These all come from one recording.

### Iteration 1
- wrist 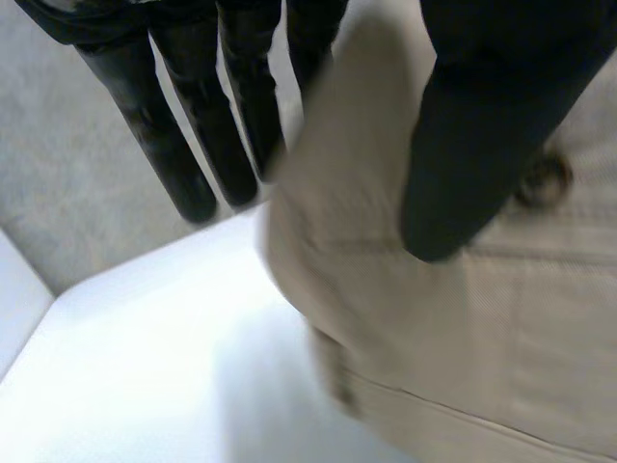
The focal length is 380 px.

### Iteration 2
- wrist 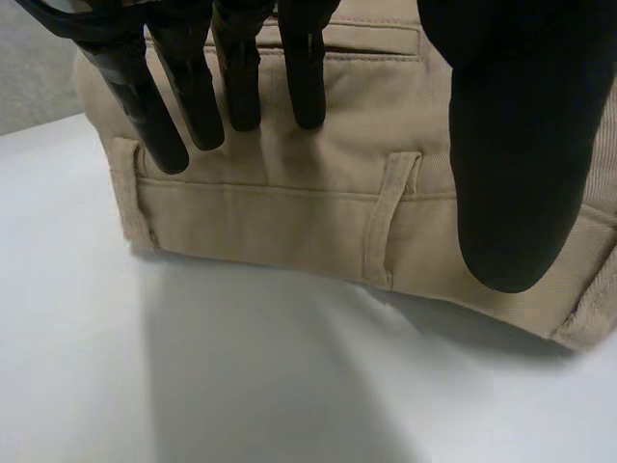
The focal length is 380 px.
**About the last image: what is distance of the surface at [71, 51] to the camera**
Around 54.4 centimeters.

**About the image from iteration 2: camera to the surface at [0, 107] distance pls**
Approximately 54.4 centimeters.

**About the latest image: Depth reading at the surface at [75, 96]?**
That's 57.0 centimeters.

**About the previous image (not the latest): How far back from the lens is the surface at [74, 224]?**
61.7 centimeters.

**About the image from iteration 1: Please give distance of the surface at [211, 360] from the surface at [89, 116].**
44.2 centimeters

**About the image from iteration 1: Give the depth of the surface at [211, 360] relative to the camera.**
The surface at [211, 360] sits about 34.1 centimeters away.

